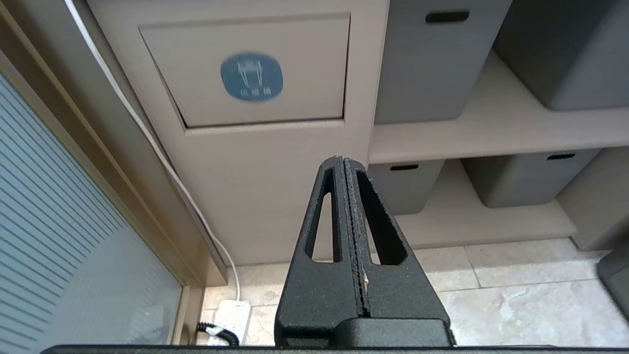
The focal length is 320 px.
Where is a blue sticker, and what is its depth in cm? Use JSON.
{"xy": [252, 77], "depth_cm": 52.3}
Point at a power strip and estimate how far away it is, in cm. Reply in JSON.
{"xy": [232, 315], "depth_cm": 89.3}
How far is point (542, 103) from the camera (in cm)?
79.4
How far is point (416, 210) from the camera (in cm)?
105.8
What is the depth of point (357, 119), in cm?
59.5
